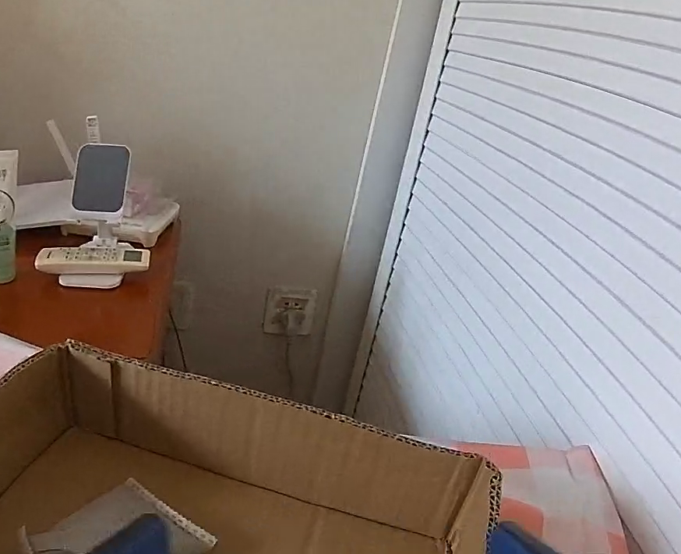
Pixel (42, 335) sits 52 centimeters from the camera.
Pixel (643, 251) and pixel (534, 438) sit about 21 centimeters from each other.
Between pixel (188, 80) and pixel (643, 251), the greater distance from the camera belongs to pixel (188, 80).
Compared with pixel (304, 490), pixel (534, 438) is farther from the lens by 20 centimeters.
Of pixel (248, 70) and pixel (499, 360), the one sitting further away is pixel (248, 70).
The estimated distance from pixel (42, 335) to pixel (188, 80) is 46 centimeters.
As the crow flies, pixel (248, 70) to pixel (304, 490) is 68 centimeters.
